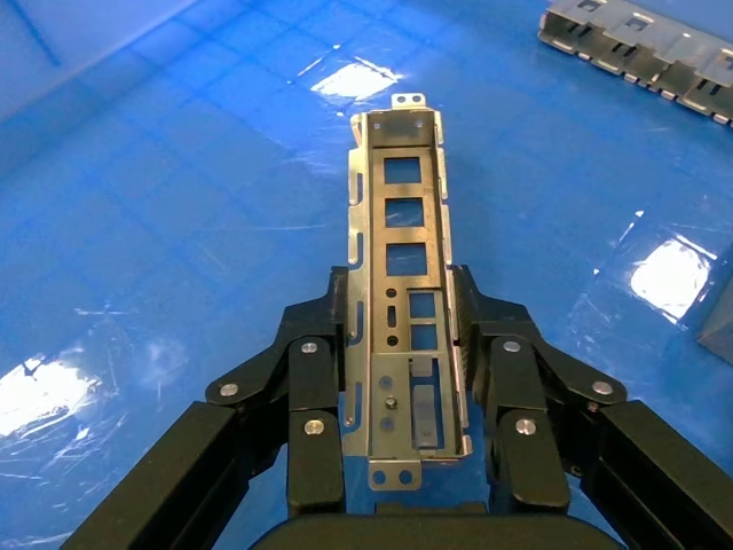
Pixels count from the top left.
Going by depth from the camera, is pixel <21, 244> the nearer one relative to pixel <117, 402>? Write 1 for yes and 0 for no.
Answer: 0
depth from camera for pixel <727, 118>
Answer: 22cm
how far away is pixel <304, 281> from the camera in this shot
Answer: 19cm
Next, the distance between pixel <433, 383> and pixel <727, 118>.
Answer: 18cm
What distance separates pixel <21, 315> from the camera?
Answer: 19cm
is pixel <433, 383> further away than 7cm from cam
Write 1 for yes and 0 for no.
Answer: 1
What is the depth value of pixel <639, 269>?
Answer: 19cm
